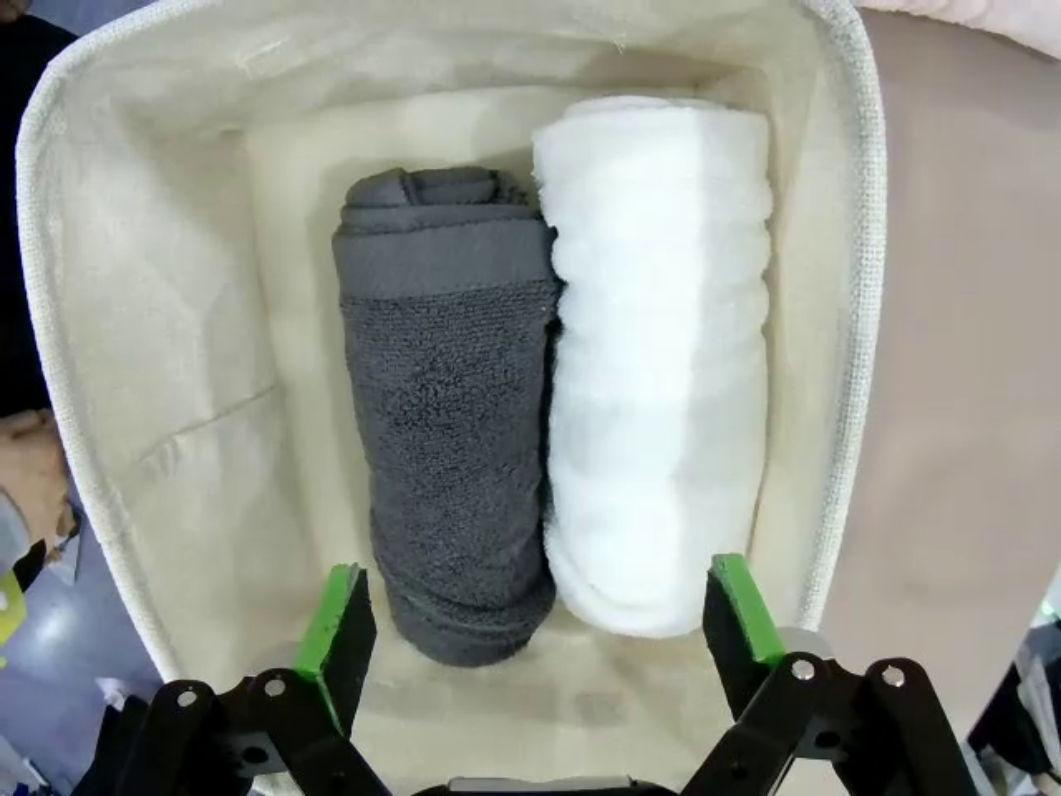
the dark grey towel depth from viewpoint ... 8.0 inches.
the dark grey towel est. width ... 2.8 inches.
